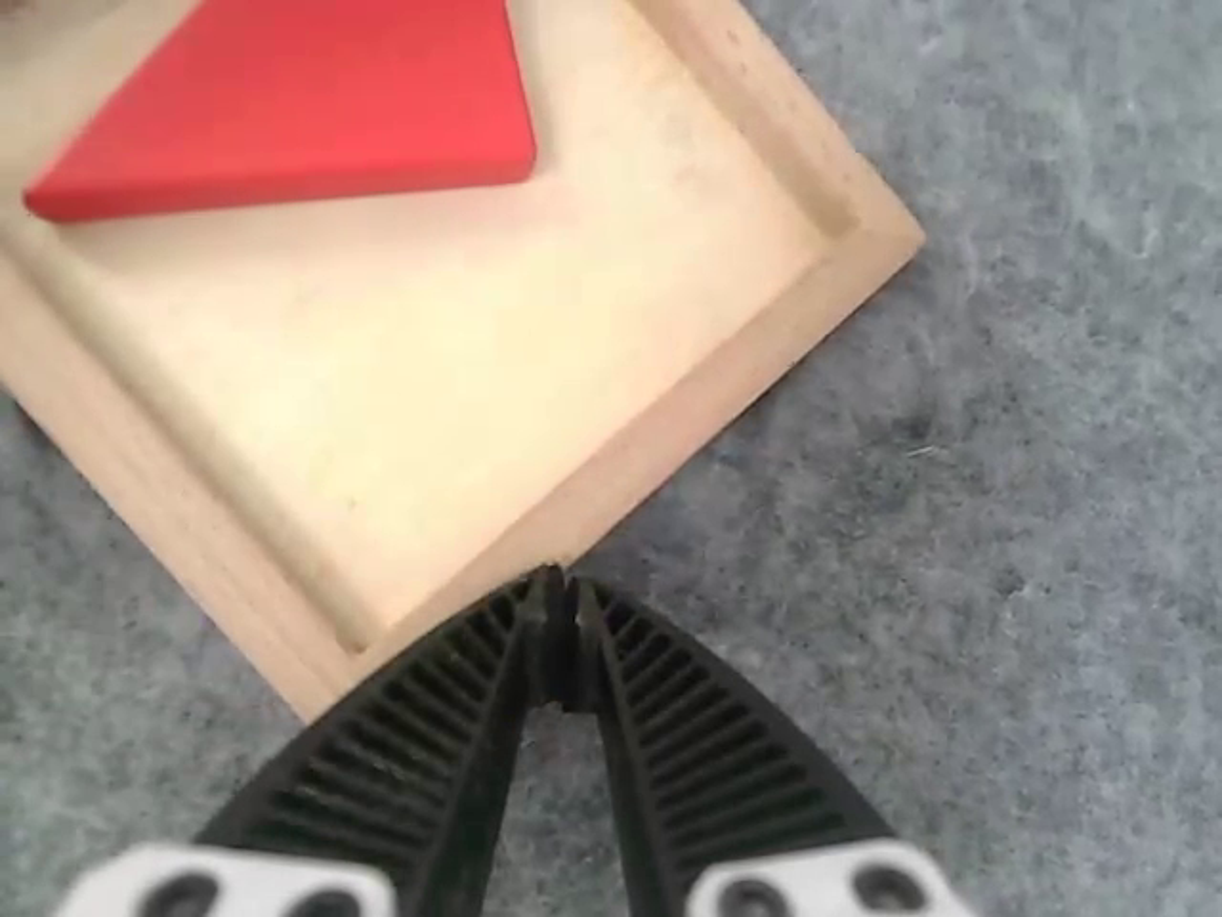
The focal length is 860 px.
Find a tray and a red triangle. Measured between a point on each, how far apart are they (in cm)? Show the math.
Tray: at (726, 400), depth ≈ 14.1 cm
Red triangle: at (308, 94), depth ≈ 12.8 cm
Difference in the image plane ≈ 7.7 cm
Depth difference = 14.1 - 12.8 = 1.3 cm
Total distance = √(difference in the image plane² + depth difference²) = √(7.7² + 1.3²) = 7.8 cm
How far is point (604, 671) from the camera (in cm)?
10.7
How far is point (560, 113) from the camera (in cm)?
14.3
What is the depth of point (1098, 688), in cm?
15.4
